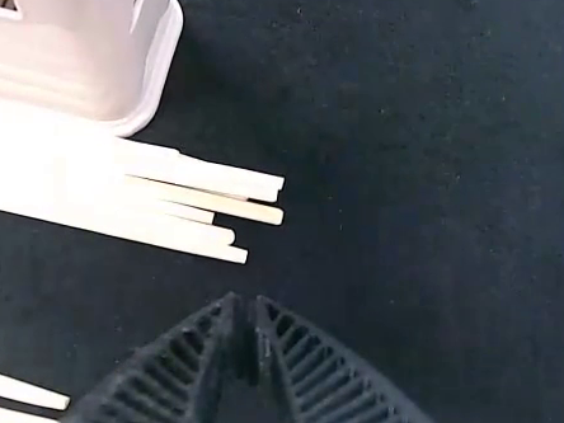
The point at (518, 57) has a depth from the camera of 23.6 centimeters.
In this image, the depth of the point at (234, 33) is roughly 23.1 centimeters.
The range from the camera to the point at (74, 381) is 17.5 centimeters.
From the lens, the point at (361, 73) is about 22.7 centimeters away.
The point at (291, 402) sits 9.9 centimeters from the camera.
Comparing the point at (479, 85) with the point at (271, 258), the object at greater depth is the point at (479, 85).
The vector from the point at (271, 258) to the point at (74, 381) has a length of 7.2 centimeters.
